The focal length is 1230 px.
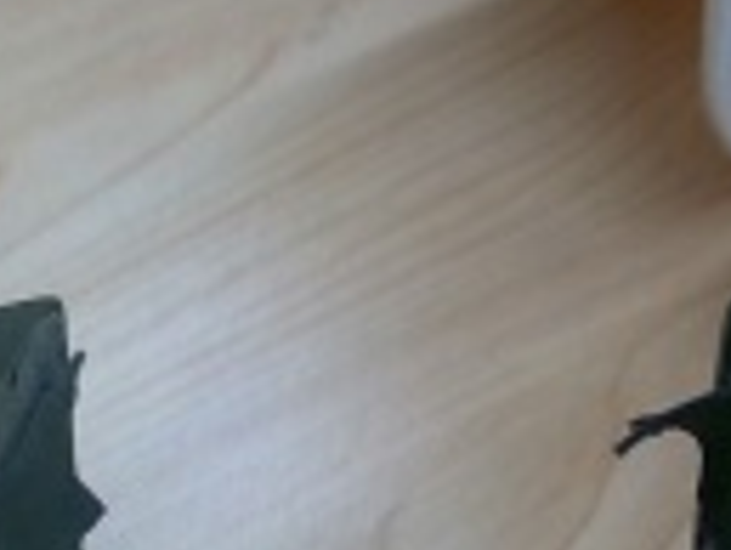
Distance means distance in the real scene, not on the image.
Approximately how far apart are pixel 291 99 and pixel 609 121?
6.5 centimetres

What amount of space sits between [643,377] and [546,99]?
68 millimetres

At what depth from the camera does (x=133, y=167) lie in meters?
0.227

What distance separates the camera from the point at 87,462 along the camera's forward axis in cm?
18.7

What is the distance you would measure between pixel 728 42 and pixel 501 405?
8.2cm

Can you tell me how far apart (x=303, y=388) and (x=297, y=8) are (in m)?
0.094

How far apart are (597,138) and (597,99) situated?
1.1 centimetres

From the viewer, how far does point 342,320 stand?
214 mm

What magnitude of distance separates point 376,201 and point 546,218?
0.107 ft

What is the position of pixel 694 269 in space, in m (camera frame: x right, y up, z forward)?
(0.061, 0.001, 0.236)

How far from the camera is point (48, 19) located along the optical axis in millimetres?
246

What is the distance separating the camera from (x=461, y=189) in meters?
0.238

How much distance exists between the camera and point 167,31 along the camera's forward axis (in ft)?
0.823

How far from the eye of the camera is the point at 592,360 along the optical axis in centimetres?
21.8

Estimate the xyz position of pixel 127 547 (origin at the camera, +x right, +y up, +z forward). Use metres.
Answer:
(-0.036, -0.041, 0.180)

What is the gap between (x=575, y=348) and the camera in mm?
219

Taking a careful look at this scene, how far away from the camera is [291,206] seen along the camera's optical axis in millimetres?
228

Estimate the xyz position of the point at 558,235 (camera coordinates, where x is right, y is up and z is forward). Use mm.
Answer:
(36, 7, 235)
